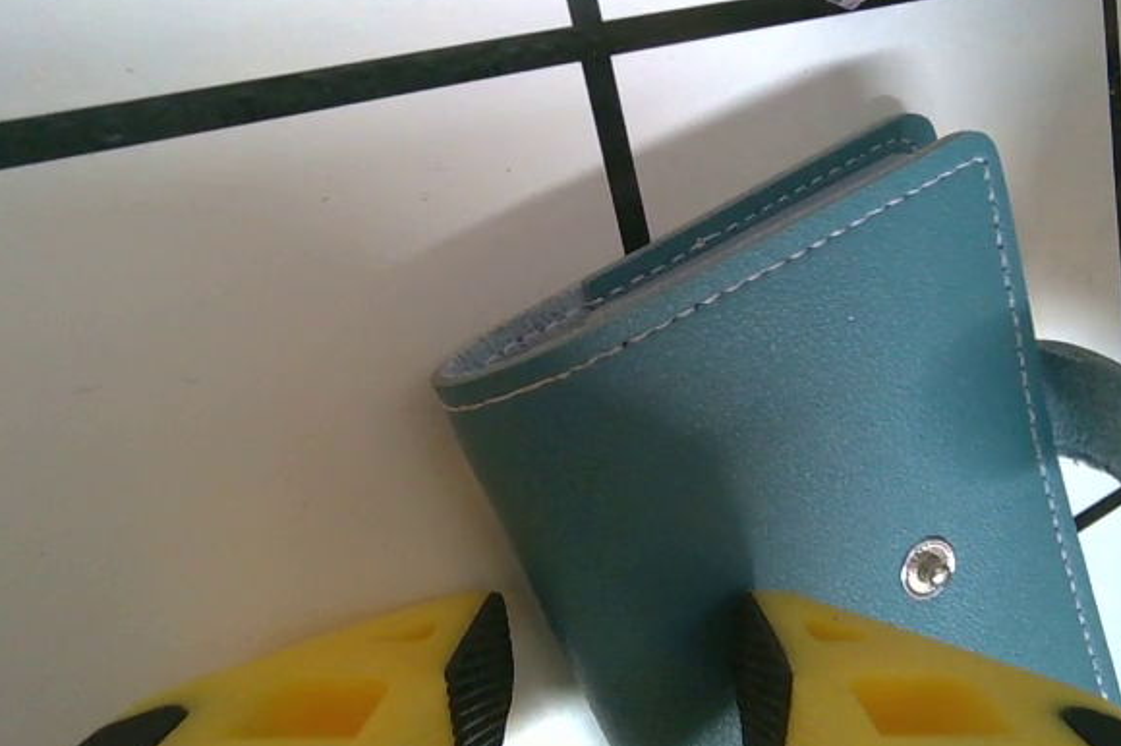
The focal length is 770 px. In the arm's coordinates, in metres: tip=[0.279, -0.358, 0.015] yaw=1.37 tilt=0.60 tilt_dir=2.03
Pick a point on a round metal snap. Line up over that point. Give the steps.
Round metal snap: at (928, 569)
Going straight down, the gripper lands at: (620, 625)
Gap right in the picture ≈ 0.041 m
Gap up in the picture ≈ 0.004 m
Picture right, in the arm's axes = (cos(yaw), sin(yaw)) = (cos(1.37), sin(1.37)) = (0.199, 0.980)
Picture up, in the arm's axes = (-sin(yaw), cos(yaw)) = (-0.980, 0.199)
Move = gap right × picture right + gap up × picture up = 0.041 × (0.199, 0.980) + 0.004 × (-0.980, 0.199) = (0.004, 0.041) m
Goal = tip + move = (0.279, -0.358) + (0.004, 0.041) = (0.283, -0.317) m
Length of the move = √(0.004² + 0.041²) = 0.041 m
Lined up before moving (within 0.02 m)? 0.041 ≥ 0.02, so no
